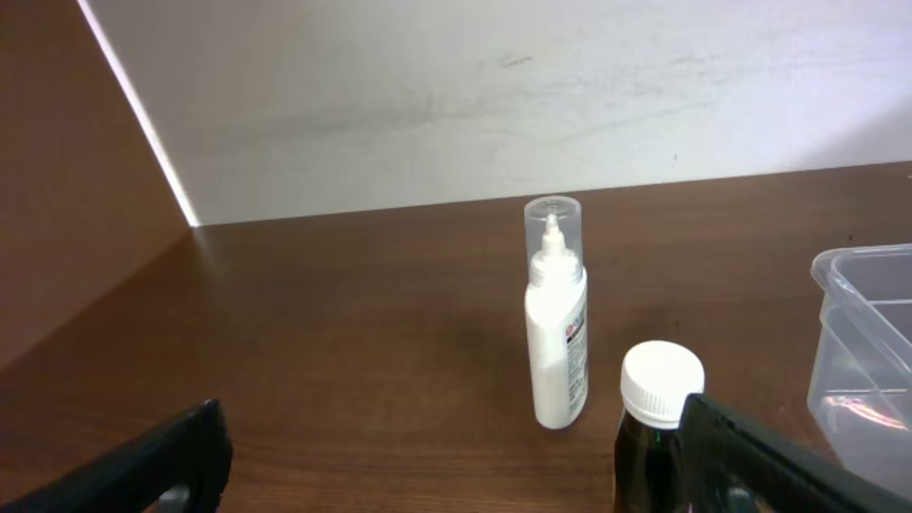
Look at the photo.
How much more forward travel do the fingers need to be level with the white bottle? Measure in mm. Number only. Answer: 142
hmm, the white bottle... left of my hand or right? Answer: right
